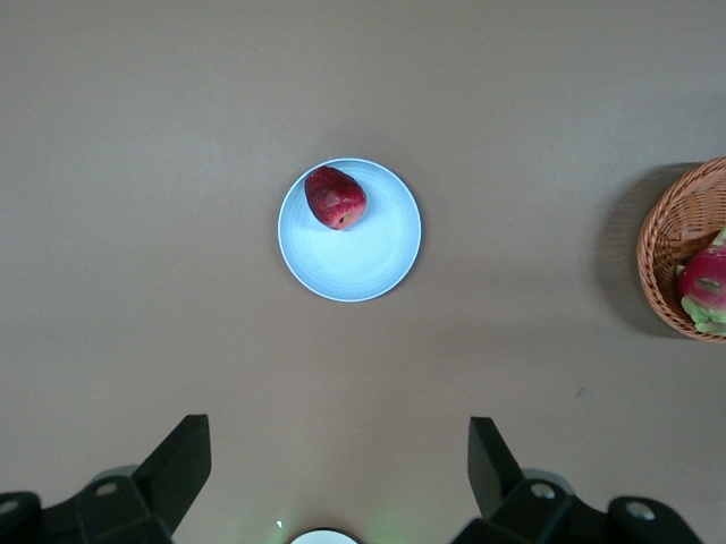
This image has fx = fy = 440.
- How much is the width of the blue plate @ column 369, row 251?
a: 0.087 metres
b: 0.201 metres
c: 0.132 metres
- b
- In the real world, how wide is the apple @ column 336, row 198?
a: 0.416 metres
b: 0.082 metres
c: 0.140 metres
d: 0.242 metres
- b
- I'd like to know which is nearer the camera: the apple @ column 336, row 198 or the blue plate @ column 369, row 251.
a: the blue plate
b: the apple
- b
